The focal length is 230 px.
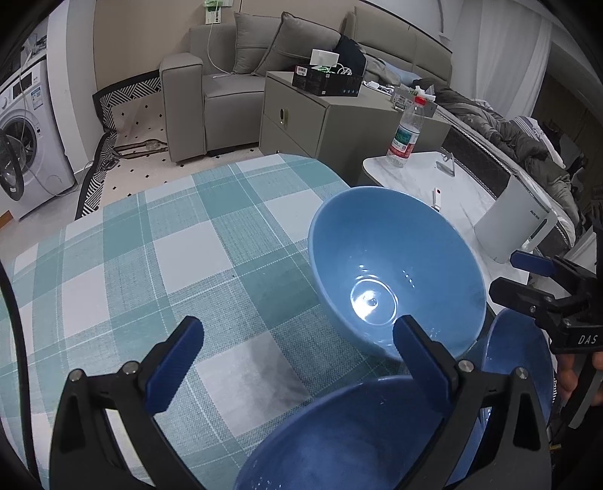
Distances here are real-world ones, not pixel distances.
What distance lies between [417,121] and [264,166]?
17.92 inches

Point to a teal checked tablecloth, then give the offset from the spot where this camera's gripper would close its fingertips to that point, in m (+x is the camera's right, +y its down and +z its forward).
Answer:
[158,256], offset (-0.158, -0.028, 0.094)

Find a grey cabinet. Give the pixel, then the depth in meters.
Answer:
(331, 121), 0.528 meters

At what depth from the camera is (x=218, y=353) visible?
18.1 cm

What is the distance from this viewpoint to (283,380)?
176 millimetres

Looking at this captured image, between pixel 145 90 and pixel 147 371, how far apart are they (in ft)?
5.96

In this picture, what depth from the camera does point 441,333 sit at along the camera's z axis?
0.550ft

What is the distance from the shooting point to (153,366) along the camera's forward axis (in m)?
0.06

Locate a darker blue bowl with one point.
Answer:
(339, 437)

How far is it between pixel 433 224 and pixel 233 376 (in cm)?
23.9

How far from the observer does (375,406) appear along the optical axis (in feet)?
0.38

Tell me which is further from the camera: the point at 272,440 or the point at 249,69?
the point at 249,69

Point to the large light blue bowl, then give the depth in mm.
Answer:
(395, 275), 232 mm

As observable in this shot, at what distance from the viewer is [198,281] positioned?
21.8 cm

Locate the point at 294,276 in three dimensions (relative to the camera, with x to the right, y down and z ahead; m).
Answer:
(-0.005, 0.027, 0.240)

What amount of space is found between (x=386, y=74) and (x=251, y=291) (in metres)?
1.51

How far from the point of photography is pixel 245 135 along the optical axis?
105.5cm

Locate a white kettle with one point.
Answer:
(516, 222)

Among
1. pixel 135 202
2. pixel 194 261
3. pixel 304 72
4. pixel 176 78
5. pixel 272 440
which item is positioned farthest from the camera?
pixel 176 78

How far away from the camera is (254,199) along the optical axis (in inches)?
11.79

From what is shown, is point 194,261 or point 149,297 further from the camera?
point 194,261

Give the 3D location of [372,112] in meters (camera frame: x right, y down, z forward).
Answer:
(0.208, -0.395, 0.554)
